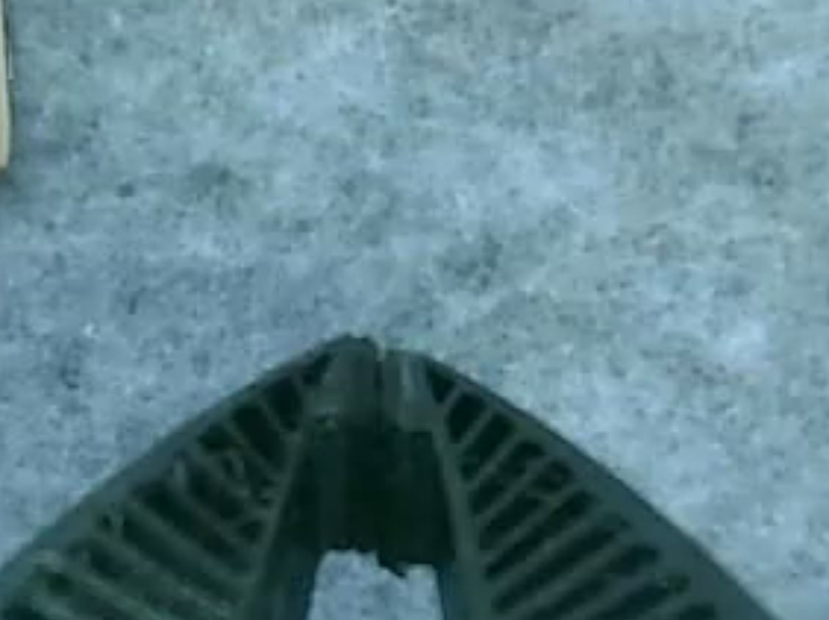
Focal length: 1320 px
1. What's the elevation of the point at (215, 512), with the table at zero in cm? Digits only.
3.7
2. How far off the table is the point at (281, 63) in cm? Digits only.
0.0
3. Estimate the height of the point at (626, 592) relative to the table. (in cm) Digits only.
4.3
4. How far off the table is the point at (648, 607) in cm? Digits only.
4.4
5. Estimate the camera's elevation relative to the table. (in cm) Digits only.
14.1
